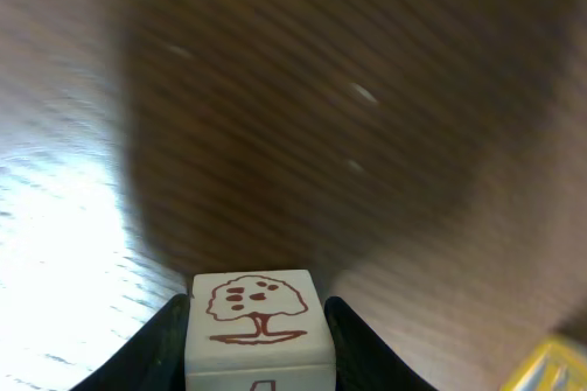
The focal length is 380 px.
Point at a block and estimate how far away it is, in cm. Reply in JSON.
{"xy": [260, 348], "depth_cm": 7.4}
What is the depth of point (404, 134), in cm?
9.3
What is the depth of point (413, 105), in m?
0.091
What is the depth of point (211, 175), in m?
0.090
